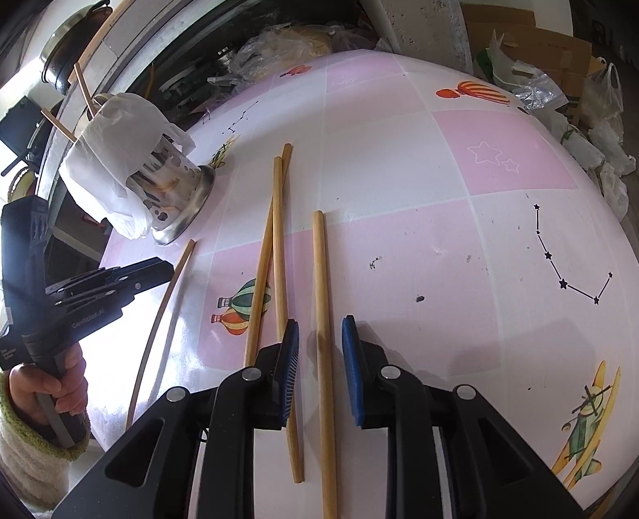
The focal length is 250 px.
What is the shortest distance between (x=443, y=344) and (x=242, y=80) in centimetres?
60.6

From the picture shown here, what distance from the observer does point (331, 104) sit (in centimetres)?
23.8

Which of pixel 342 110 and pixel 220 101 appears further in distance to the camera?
pixel 220 101

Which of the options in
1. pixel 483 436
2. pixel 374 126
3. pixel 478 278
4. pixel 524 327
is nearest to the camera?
pixel 483 436

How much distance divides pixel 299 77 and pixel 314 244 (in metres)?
0.324

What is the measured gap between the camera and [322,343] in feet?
0.422

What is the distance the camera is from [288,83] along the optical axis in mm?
323

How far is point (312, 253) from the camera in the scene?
16.1 centimetres

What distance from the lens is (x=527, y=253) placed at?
0.101 m

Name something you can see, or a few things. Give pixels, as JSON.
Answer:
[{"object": "small plane", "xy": [586, 423]}]

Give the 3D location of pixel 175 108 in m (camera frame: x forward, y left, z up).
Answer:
(0.651, 0.500, 0.530)

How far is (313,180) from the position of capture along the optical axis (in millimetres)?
191

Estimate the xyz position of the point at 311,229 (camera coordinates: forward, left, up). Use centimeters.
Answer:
(17.0, 0.5, 2.0)

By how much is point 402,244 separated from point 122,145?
24.7cm

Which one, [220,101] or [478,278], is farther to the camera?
[220,101]

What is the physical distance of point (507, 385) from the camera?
0.081m

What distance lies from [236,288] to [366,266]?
9.7 centimetres

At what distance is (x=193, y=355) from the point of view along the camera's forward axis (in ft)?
0.554
